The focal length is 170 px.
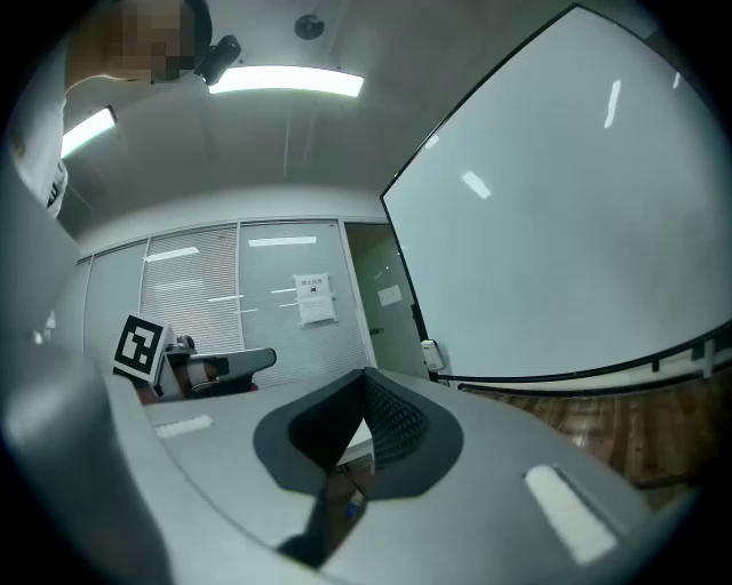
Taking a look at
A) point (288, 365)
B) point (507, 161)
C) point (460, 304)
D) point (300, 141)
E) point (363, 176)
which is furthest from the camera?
point (363, 176)

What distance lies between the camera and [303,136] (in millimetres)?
1624

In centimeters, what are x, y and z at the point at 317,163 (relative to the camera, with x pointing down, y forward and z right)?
(-174.5, 201.4, -67.2)

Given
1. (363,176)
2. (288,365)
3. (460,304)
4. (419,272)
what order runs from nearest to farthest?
(460,304), (419,272), (288,365), (363,176)

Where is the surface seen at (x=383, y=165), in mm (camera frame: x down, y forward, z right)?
(-1938, 2309, 265)

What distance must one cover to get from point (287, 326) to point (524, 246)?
1568 mm

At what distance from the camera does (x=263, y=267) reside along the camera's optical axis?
144.4cm

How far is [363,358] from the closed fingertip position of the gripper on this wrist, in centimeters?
157.8

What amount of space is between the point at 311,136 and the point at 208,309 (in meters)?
2.219

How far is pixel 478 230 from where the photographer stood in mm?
447

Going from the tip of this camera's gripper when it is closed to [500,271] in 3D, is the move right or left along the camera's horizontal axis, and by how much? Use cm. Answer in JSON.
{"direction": "right", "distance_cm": 38.0}

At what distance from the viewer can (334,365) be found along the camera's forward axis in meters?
1.458

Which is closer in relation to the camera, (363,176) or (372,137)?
(372,137)

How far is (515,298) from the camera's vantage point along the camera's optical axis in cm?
38.2

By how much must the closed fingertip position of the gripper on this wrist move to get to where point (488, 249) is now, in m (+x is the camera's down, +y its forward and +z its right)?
(-0.172, 0.324, 0.359)

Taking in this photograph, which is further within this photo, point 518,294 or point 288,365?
point 288,365

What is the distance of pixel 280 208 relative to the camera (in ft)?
5.462

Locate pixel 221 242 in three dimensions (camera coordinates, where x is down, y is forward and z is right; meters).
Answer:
(-0.463, 1.340, -1.389)

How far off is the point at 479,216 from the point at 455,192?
120mm

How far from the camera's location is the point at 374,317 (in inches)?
70.17

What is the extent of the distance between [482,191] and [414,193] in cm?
28.1

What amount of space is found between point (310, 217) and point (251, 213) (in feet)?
2.106

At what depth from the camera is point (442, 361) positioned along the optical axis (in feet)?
1.891

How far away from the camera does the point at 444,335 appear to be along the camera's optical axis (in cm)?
60.2

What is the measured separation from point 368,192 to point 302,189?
88.5 cm

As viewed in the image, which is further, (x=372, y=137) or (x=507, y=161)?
(x=372, y=137)

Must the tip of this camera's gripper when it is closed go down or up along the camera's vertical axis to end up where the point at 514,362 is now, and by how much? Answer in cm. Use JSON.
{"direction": "down", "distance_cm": 15.4}
